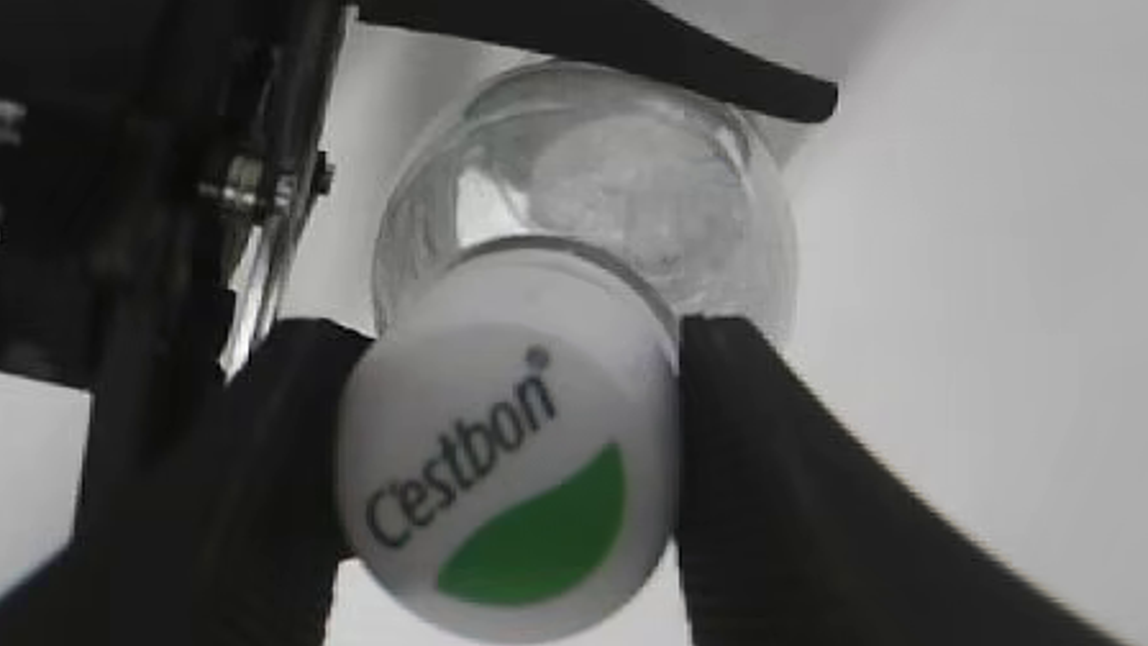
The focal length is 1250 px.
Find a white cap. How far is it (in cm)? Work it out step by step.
Location: (511, 416)
Endpoints: (507, 247), (507, 639)
Span in pixels = 639 - 247 = 392 px
True span: about 3.4 cm
Distance from the camera = focal length * true span / span in pixels = 1250 * 3.4 / 392 = 10.8 cm
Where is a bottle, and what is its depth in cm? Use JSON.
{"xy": [585, 208], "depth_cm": 16.4}
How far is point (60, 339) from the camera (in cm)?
16.1
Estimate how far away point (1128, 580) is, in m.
0.286
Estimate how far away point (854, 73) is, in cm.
27.4
